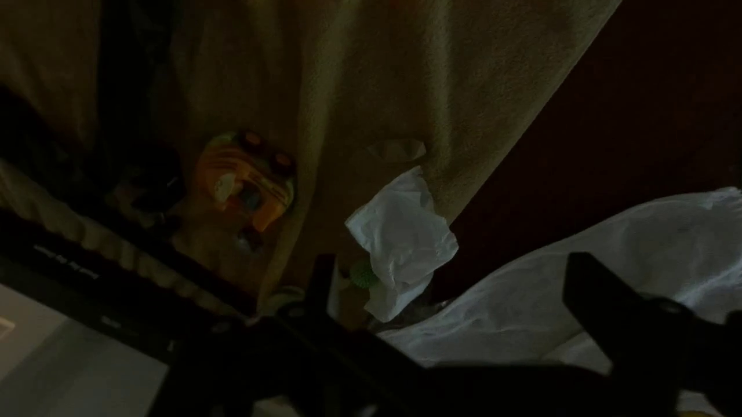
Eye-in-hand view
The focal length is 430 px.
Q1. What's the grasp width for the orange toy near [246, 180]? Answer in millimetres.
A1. Approximately 116 millimetres

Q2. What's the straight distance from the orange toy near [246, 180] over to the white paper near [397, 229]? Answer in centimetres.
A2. Approximately 18.5 centimetres

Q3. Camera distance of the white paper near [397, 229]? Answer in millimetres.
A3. Approximately 505 millimetres

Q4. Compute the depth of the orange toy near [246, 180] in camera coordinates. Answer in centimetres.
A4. Approximately 48.9 centimetres

